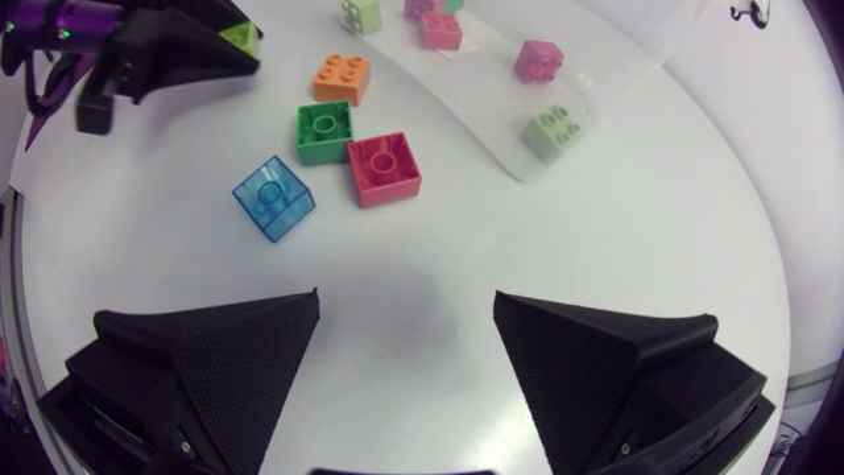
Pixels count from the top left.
Q: For the translucent blue brick @ (273, 197) to end up horizontally centred in the image, which way sideways does it need to move?
1) right
2) left
A: 1) right
Q: If the gripper fingers can only open to 0.05 m, is the glossy plastic red brick @ (385, 172) narrow enough to fit between them?
1) No
2) Yes
A: 2) Yes
Q: Tell me whether the translucent blue brick @ (273, 197) is left or right of the magenta brick @ (541, 57) in the image.
1) right
2) left
A: 2) left
Q: What horizontal direction, left or right, takes the magenta brick @ (541, 57) to the orange brick @ (340, 81) in this picture?
1) right
2) left
A: 2) left
Q: If the robot picked up the magenta brick @ (541, 57), which horizontal direction would it need to carry it to reach the glossy plastic red brick @ (385, 172)?
1) left
2) right
A: 1) left
Q: Measured from the orange brick @ (340, 81), is the translucent blue brick @ (273, 197) up or down in the camera frame?
1) down
2) up
A: 1) down
Q: To drag the magenta brick @ (541, 57) across to the translucent blue brick @ (273, 197), does it go up or down in the image?
1) up
2) down
A: 2) down
